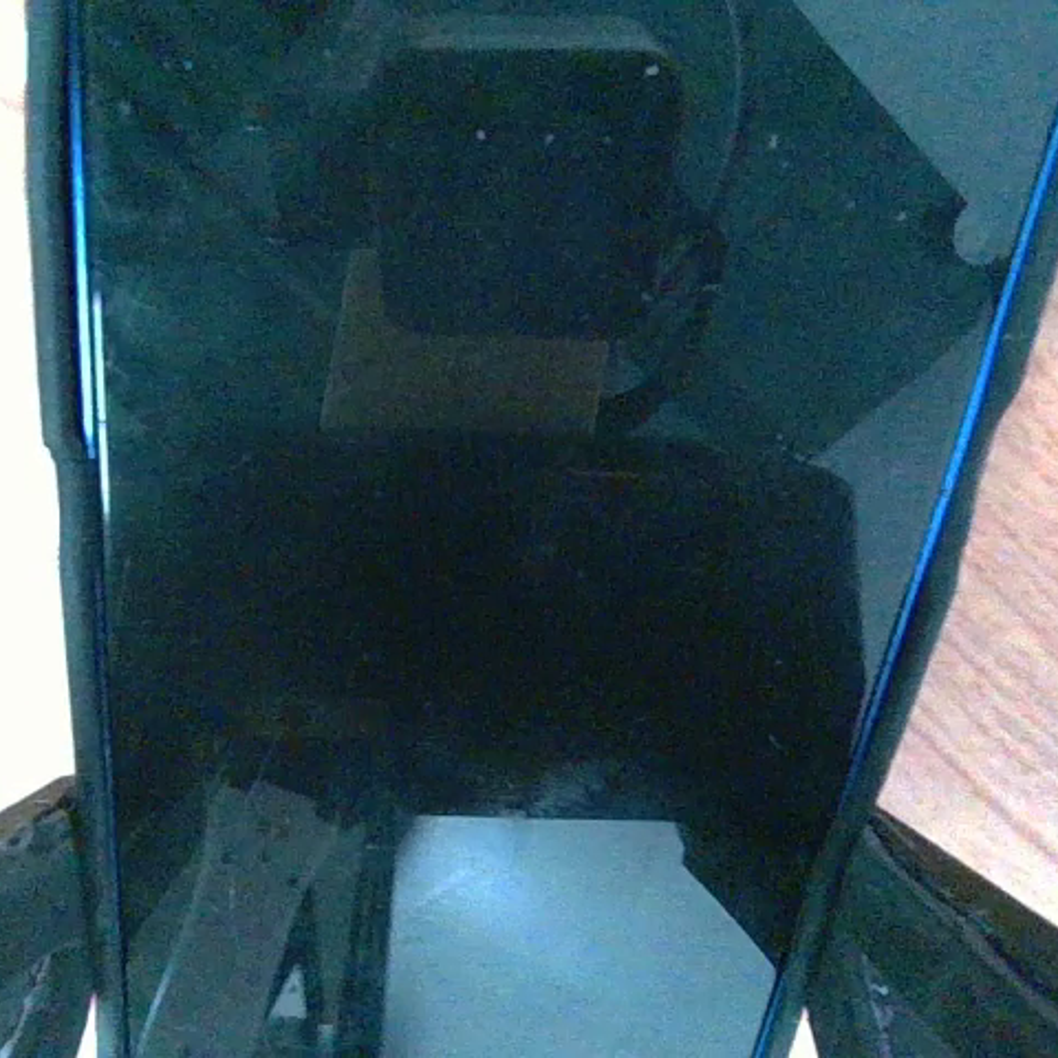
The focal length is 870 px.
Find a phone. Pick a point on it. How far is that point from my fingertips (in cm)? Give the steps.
Where the fingertips would meet: at (460, 819), depth ≈ 9.6 cm
Phone: at (519, 362), depth ≈ 6.9 cm
Forward = object depth − fingertip depth = 6.9 − 9.6 = -2.7 cm
Right of the fingertips ≈ 0.4 cm
Down from the fingertips ≈ -4.6 cm
Total distance = √(forward² + right² + down²) = √((-2.7)² + 0.4² + (-4.6)²) = 5.3 cm
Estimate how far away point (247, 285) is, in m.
0.07
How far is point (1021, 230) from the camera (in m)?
0.07
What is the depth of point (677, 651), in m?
0.08
